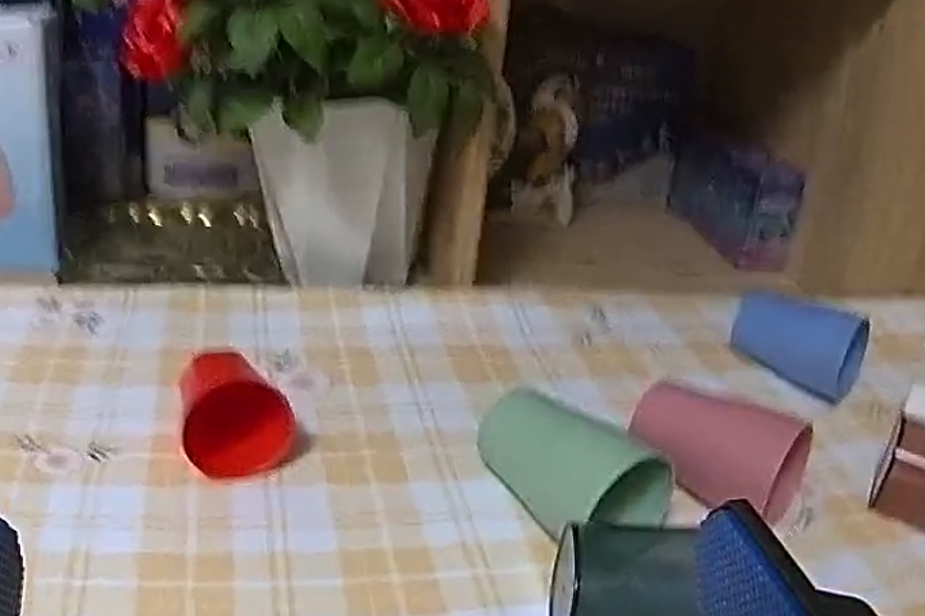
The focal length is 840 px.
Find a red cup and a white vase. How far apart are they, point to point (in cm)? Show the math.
Red cup: at (241, 425), depth ≈ 50.6 cm
White vase: at (347, 198), depth ≈ 68.0 cm
Offset in the image plane ≈ 16.6 cm
Depth offset = 68.0 − 50.6 = 17.4 cm
Straight-line distance = √(offset in the image plane² + depth offset²) = √(16.6² + 17.4²) = 24.0 cm
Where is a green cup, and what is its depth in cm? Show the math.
Location: (573, 468)
Edge pixels: (546, 532), (596, 419)
Apparent span = √((596 − 546)² + (532 − 419)²) = 124 px
True span ≈ 6.7 cm
Depth = focal length × true span / apparent span = 840 × 6.7 / 124 = 45.4 cm
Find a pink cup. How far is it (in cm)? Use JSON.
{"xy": [732, 449], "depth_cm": 44.5}
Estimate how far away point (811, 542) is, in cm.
44.6
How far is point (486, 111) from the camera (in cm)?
64.3
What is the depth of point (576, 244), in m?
0.89
